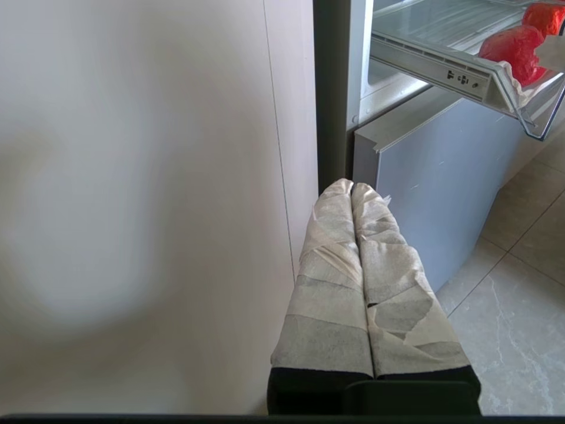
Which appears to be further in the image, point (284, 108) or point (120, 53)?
point (284, 108)

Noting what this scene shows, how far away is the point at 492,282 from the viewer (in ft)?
4.105

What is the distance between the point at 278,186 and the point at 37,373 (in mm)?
351

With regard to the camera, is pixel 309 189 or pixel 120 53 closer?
pixel 120 53

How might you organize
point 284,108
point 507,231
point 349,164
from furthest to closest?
point 507,231, point 349,164, point 284,108

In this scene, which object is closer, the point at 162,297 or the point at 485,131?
the point at 162,297

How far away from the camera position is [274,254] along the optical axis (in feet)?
2.056

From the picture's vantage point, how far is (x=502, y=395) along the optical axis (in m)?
1.008

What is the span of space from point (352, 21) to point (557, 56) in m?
0.223

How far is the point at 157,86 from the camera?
353 mm

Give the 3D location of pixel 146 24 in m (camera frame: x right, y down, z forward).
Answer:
(-0.108, -0.151, 0.320)

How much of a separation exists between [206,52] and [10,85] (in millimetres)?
155

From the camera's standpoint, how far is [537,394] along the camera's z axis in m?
0.998

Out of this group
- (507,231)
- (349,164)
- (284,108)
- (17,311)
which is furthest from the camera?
(507,231)

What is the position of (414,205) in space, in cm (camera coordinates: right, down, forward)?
(24.3, -1.2, 68.4)

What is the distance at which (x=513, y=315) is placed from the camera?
1.161 metres

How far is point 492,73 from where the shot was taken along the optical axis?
411 mm

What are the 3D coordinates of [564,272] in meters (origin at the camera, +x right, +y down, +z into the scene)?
(0.986, 0.211, 1.249)

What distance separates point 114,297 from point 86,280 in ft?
0.152

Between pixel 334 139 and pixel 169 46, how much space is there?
0.286m

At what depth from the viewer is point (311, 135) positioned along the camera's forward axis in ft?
1.746

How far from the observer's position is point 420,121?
21.71 inches

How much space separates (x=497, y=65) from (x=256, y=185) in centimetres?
32.2
